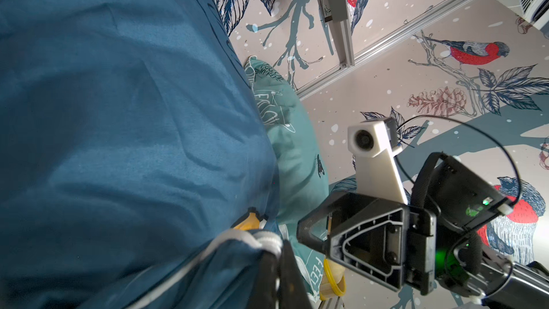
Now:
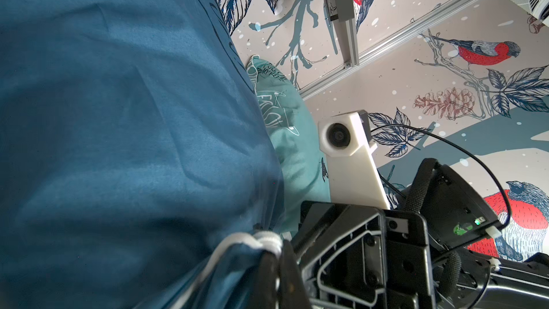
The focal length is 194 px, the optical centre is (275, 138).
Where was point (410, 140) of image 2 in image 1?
[405, 138]
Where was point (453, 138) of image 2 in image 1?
[446, 136]
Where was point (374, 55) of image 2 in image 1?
[369, 56]
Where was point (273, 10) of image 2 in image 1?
[270, 12]
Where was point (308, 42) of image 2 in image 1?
[305, 43]
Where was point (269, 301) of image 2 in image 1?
on the gripper
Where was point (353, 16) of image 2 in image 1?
[347, 17]
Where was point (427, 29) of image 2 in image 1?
[420, 30]
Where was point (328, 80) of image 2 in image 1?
[324, 81]
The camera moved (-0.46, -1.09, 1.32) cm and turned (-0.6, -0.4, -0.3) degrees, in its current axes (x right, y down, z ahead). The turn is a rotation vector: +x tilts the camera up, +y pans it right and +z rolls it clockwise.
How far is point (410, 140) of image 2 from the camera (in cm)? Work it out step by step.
Same point in image 1: (405, 138)
Lens distortion: small
With the camera's turn undone = (405, 138) rotated by (0.6, 0.4, 0.3) degrees = (407, 137)
Parallax in x = 407 − 410 = -3 px, too small to triangulate
Depth ≈ 71.2 cm
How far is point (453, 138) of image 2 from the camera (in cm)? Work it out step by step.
Same point in image 1: (446, 136)
Lens distortion: small
With the camera's turn undone = (446, 136) rotated by (0.6, 0.4, 0.3) degrees = (448, 135)
Parallax in x = 448 − 453 = -5 px, too small to triangulate
Depth ≈ 65.5 cm
